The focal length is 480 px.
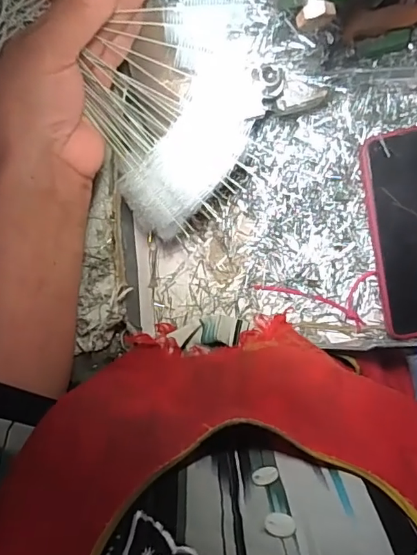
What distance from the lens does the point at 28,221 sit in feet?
0.883

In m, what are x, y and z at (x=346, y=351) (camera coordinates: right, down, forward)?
(0.118, 0.064, 0.404)

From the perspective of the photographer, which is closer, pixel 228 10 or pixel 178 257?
pixel 228 10

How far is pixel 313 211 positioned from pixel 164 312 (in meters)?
0.145

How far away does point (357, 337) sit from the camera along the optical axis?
1.334ft

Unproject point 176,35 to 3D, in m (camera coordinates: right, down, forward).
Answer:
(-0.018, -0.140, 0.299)

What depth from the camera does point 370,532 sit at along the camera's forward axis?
18.0 centimetres

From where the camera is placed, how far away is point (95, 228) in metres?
0.400

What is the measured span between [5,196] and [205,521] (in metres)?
0.190

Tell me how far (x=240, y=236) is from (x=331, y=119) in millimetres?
110

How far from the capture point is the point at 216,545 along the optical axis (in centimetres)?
18.0

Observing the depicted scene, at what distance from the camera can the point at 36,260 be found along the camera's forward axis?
10.90 inches

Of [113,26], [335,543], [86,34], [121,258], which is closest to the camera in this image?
[335,543]

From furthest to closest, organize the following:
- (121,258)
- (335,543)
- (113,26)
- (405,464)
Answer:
(121,258) → (113,26) → (405,464) → (335,543)

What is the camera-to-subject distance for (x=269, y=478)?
8.70 inches

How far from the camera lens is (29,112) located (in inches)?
9.90

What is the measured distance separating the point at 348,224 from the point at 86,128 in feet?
0.710

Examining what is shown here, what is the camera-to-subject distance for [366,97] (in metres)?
0.378

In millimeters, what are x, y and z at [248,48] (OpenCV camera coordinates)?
(26, -141, 318)

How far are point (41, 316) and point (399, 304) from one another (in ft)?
0.894

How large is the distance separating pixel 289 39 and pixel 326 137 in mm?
81

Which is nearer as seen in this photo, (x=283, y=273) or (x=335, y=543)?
(x=335, y=543)

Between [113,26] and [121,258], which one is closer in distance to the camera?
[113,26]
